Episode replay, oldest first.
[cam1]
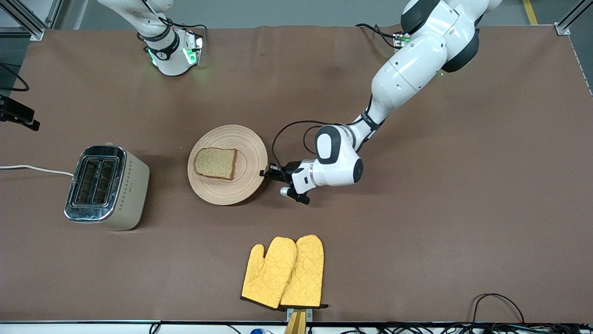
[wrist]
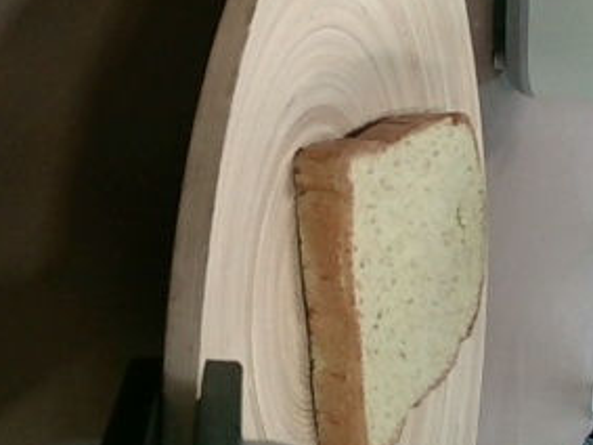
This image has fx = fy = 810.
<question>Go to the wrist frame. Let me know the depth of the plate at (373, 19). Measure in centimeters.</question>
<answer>roughly 26.6 cm</answer>
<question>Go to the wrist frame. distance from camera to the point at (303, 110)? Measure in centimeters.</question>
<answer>roughly 24.2 cm</answer>
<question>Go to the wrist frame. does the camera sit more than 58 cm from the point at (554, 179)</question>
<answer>yes</answer>
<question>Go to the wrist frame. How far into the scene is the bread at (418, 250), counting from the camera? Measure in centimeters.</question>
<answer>roughly 28.9 cm</answer>
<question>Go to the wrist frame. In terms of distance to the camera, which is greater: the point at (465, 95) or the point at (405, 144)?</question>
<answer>the point at (465, 95)</answer>
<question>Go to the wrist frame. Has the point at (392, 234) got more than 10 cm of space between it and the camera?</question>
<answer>yes</answer>
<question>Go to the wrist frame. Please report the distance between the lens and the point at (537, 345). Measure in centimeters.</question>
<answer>roughly 80.4 cm</answer>
